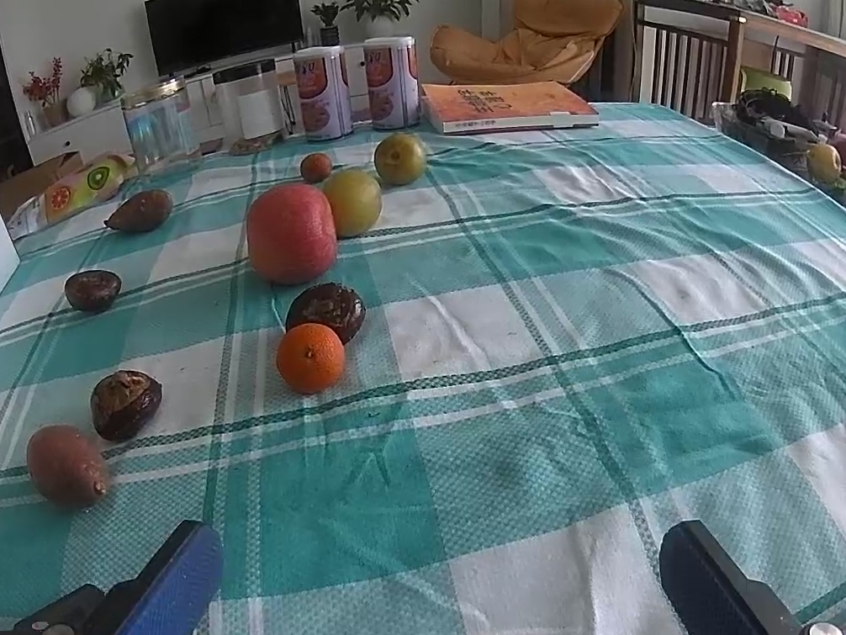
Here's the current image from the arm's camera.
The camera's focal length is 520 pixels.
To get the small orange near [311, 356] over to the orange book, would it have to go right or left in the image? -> right
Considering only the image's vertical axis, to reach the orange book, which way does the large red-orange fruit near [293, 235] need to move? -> up
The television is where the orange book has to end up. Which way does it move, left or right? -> left
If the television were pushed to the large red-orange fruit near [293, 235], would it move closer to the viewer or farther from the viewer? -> closer
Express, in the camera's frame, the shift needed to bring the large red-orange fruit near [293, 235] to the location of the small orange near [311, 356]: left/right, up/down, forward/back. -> right 0.028 metres, down 0.078 metres, back 0.056 metres
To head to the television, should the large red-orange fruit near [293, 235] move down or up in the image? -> up
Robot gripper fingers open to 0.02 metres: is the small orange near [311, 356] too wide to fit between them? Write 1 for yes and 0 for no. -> 1
